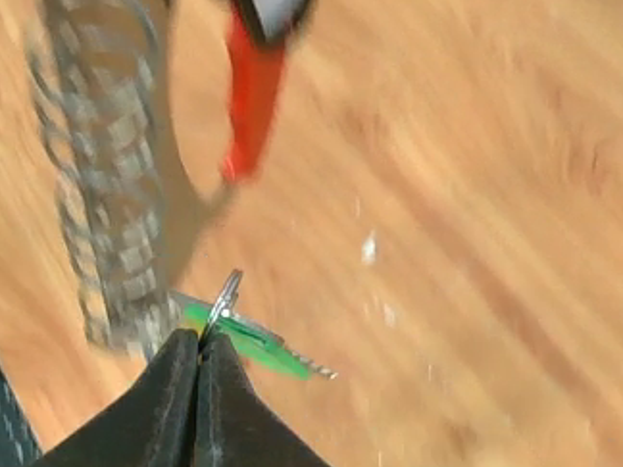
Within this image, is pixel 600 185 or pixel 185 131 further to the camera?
pixel 185 131

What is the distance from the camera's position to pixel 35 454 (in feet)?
1.378

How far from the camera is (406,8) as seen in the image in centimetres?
50.5

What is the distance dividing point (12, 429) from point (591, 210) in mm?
359

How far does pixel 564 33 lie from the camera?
484mm

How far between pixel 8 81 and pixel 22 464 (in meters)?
0.271

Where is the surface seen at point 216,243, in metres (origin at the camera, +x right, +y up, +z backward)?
(-0.059, -0.006, -0.457)

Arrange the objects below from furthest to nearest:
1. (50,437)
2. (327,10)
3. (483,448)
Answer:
(327,10) → (50,437) → (483,448)

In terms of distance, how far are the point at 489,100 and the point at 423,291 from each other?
5.06 inches

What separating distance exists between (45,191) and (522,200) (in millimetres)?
301

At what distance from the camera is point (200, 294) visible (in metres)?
0.446

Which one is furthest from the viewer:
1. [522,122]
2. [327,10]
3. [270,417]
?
[327,10]

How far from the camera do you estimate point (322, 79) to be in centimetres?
49.3

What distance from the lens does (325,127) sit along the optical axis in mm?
479

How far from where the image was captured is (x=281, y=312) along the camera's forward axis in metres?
0.437

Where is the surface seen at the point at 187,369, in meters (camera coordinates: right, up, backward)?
(-0.020, -0.022, -0.118)

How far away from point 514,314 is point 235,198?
0.177 metres

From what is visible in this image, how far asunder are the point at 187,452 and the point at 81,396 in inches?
14.41

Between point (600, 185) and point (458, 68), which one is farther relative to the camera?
point (458, 68)

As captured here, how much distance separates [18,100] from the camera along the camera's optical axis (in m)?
0.515

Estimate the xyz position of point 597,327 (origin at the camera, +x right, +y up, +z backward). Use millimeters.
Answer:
(151, -51, -415)

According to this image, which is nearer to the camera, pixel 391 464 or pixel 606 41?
pixel 391 464

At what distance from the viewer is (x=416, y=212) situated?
1.478ft
